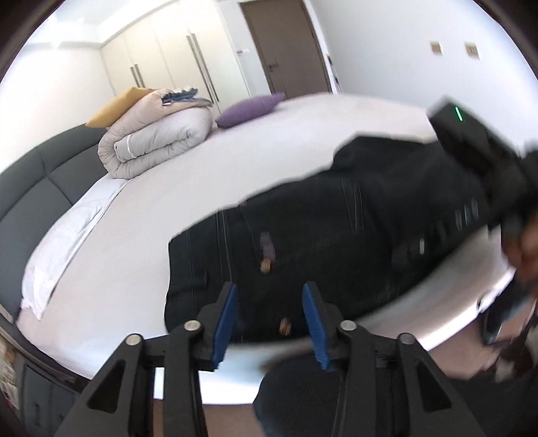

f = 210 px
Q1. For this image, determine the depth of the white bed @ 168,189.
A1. 55.2 centimetres

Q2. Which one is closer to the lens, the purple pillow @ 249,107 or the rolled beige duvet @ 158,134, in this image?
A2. the rolled beige duvet

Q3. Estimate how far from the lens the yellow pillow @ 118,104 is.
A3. 68.9 centimetres

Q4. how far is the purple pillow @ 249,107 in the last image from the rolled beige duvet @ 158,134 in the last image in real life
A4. 48.7 centimetres

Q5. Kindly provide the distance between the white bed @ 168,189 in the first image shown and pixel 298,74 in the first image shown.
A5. 285.0 centimetres

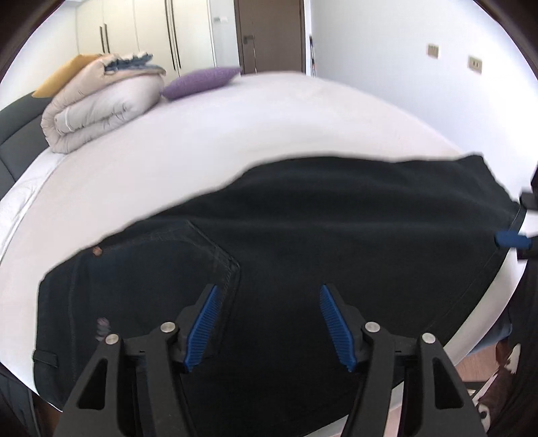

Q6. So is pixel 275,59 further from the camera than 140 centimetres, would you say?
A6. yes

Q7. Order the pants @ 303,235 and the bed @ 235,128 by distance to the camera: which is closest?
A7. the pants

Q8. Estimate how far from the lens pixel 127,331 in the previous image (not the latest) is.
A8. 20.7 centimetres

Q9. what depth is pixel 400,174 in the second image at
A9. 20.5 centimetres

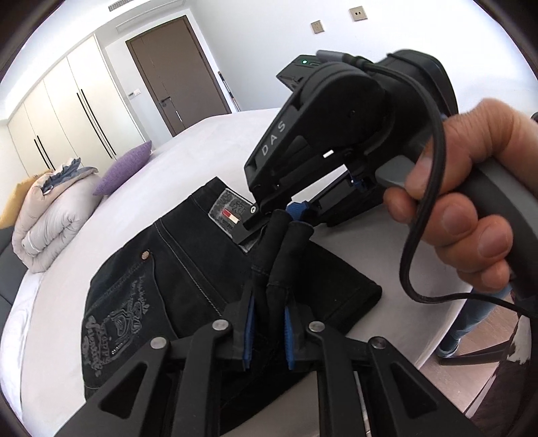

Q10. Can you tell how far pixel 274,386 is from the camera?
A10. 10.6 centimetres

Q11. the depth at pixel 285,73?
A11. 13.2 centimetres

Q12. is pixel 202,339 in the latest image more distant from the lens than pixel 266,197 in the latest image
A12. no

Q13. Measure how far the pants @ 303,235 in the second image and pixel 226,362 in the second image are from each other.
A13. 10.5 centimetres

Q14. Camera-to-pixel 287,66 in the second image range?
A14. 213.2 centimetres

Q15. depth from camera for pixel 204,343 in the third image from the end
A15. 6.8 centimetres

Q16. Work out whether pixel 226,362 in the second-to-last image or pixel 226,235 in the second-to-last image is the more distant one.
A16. pixel 226,235 in the second-to-last image

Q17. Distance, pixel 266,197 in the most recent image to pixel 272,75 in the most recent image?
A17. 201.6 centimetres

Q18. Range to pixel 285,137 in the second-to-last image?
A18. 31.2 centimetres

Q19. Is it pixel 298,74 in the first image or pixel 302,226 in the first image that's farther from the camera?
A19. pixel 298,74 in the first image

